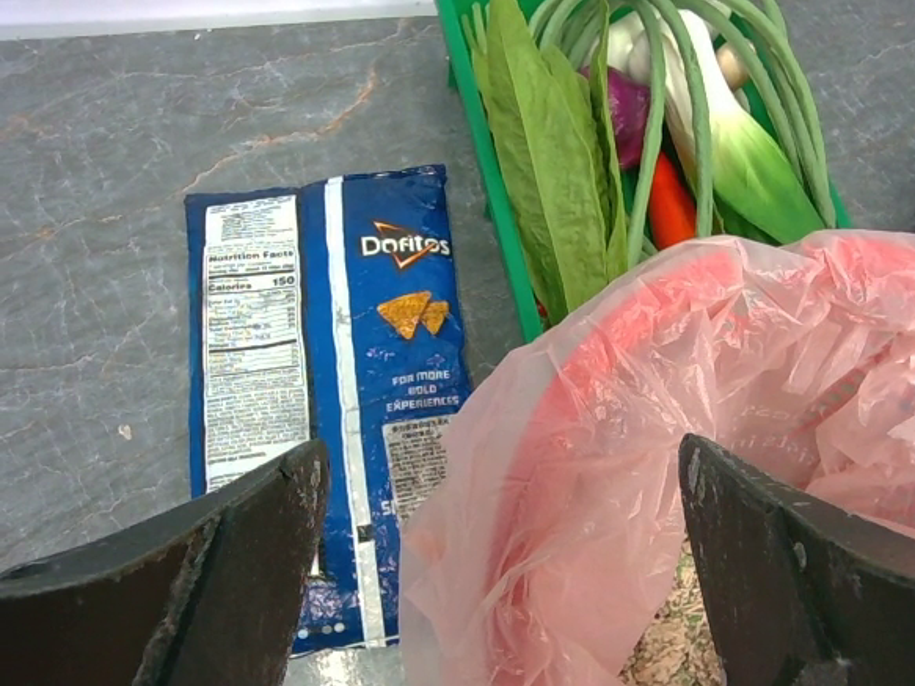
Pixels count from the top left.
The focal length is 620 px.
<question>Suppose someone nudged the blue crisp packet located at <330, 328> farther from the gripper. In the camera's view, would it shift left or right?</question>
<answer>left</answer>
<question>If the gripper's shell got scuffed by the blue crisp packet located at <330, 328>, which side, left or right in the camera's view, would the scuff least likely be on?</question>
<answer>right</answer>
